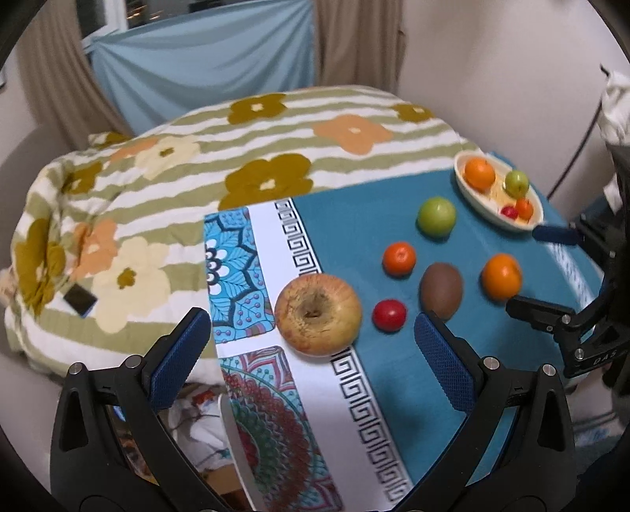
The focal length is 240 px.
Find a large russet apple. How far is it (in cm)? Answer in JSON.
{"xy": [318, 313], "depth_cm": 18.0}
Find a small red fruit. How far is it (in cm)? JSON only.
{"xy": [388, 315], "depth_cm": 20.9}
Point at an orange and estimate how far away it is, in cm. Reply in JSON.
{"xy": [399, 256], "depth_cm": 24.4}
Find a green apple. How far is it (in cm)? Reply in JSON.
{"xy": [438, 214], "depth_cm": 26.5}
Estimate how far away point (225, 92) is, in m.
1.182
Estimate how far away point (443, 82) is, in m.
0.931
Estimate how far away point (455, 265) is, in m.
0.267
